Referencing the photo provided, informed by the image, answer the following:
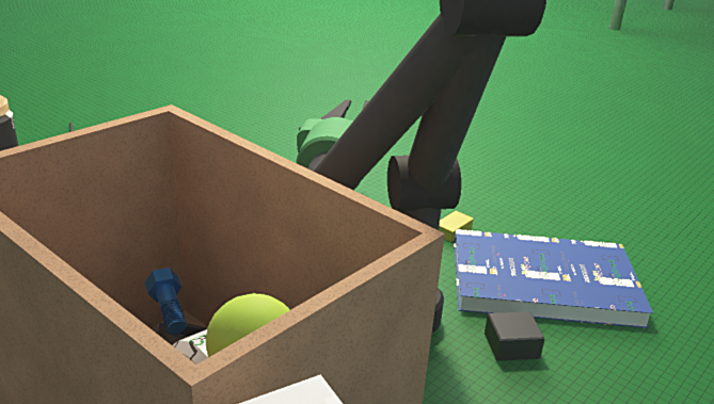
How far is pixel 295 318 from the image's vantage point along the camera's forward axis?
37.6cm

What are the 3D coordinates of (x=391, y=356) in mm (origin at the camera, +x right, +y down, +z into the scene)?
(23, 103, 467)

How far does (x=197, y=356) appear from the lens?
46.4 centimetres

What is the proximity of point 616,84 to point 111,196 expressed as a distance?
45.48 inches

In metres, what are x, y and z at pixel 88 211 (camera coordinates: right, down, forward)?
(-0.224, 0.008, 0.596)

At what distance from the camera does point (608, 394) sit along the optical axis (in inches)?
25.58

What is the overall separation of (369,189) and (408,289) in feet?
1.777

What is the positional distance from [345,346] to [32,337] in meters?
0.211

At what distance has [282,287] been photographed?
1.939 feet

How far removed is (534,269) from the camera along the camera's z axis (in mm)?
793

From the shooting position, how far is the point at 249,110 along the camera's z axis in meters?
1.221

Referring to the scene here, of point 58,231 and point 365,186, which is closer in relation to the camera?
point 58,231

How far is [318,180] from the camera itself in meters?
0.518

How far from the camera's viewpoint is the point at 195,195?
636 millimetres

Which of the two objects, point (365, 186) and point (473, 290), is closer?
point (473, 290)

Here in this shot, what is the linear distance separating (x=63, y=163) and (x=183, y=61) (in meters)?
0.911
